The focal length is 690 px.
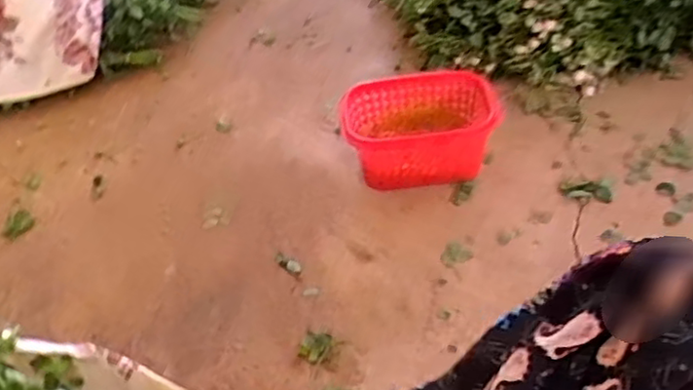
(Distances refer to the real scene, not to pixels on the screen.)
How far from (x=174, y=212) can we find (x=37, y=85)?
52.5 cm

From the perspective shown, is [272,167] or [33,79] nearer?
[272,167]

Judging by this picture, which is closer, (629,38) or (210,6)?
(629,38)

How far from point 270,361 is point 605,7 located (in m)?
0.913

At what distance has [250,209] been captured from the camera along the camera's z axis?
1184 millimetres

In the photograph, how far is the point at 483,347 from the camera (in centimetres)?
31.6

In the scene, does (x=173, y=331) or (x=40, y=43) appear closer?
(x=173, y=331)

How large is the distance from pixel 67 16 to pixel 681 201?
4.069 ft

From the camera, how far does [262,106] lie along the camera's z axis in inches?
55.18

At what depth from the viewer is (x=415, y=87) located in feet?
3.979

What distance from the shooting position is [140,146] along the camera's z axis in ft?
4.485

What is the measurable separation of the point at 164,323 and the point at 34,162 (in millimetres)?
494

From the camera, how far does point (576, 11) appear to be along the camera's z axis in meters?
1.303

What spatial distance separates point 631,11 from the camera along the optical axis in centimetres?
132.7

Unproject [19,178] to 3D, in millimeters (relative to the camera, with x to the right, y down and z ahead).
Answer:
(-614, -30, 1290)

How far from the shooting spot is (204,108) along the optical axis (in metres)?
1.430

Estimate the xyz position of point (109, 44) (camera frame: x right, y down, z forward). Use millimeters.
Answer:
(-537, -341, 1556)

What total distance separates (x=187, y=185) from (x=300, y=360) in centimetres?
42.7

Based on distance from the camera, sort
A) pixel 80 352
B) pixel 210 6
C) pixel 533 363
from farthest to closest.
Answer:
pixel 210 6, pixel 80 352, pixel 533 363

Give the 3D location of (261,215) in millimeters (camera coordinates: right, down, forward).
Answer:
(-144, 35, 1161)

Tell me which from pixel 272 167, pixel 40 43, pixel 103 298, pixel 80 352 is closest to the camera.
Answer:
pixel 80 352

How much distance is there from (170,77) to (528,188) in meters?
0.814

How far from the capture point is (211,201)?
1.189 m
